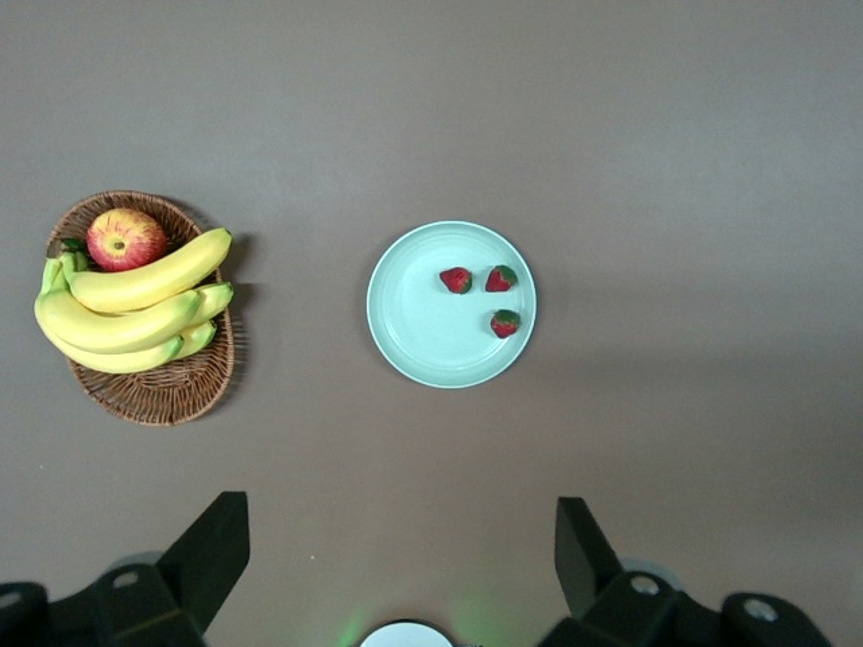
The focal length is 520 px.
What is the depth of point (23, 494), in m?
0.691
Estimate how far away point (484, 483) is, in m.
0.687
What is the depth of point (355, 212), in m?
0.620
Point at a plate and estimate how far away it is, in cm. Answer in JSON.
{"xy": [433, 351], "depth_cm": 64.7}
